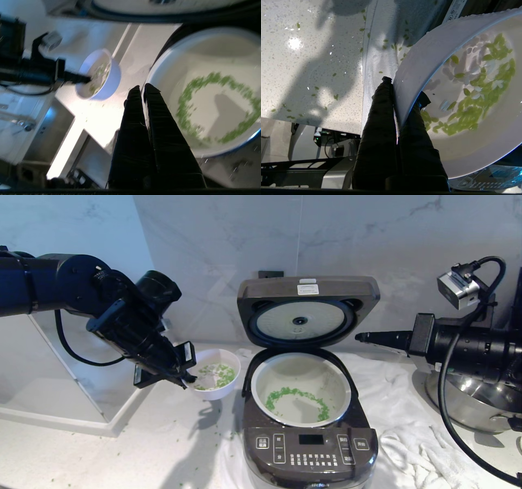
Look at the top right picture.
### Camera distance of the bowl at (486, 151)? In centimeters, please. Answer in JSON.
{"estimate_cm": 17.1}

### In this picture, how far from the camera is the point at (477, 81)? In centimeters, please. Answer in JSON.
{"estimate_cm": 16.1}

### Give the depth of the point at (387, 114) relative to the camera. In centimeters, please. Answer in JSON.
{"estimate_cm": 9.9}

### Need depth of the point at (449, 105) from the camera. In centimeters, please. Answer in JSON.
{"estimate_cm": 16.7}

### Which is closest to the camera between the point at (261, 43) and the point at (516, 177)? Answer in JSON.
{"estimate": "point at (261, 43)"}

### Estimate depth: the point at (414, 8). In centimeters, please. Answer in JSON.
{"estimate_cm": 33.3}

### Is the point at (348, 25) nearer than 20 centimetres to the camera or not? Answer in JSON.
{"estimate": false}

